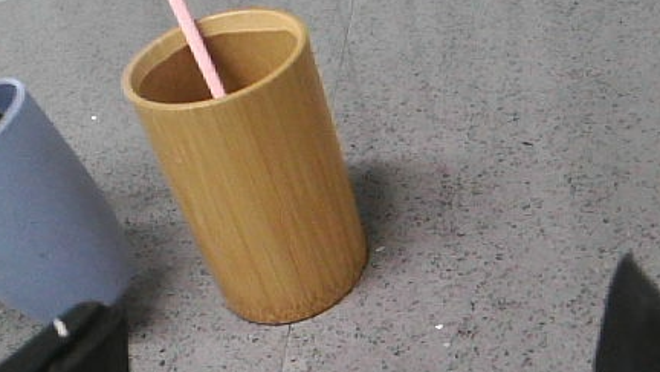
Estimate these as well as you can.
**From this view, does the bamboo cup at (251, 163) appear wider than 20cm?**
no

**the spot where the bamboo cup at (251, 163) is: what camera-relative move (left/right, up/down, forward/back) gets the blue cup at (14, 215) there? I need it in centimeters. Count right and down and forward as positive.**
(10.4, -2.3, -1.7)

